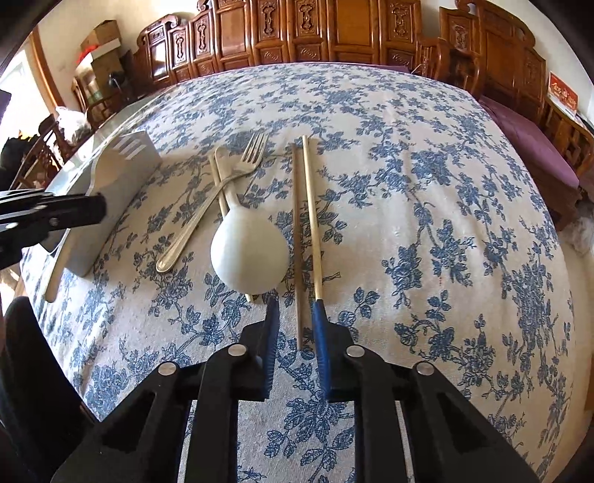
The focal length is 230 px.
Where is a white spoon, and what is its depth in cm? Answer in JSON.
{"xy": [248, 249], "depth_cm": 14.2}
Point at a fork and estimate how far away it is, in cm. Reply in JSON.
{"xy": [250, 160], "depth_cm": 23.2}
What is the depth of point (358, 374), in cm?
6.8
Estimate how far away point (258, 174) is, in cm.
21.7
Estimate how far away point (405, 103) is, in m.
0.294
